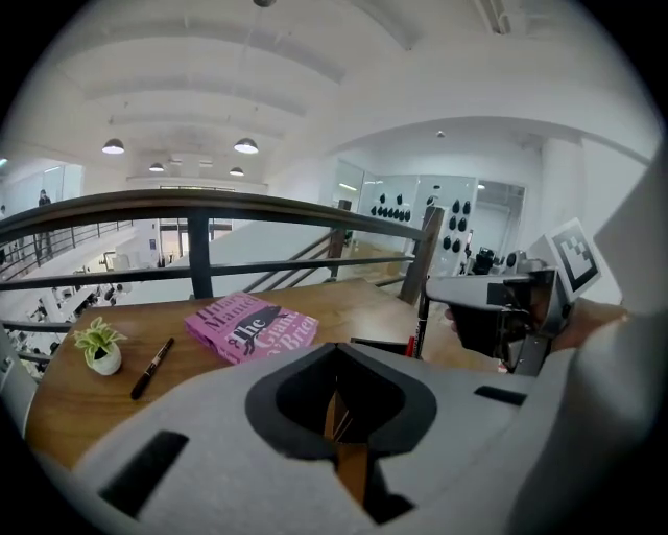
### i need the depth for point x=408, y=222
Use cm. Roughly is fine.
Close to 337 cm.

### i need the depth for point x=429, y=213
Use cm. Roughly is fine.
Close to 131 cm.

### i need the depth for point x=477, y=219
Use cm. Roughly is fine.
Close to 281 cm.

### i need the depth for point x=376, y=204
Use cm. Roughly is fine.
Close to 399 cm.

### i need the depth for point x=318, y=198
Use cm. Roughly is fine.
Close to 320 cm.

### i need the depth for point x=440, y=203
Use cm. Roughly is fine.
Close to 277 cm.

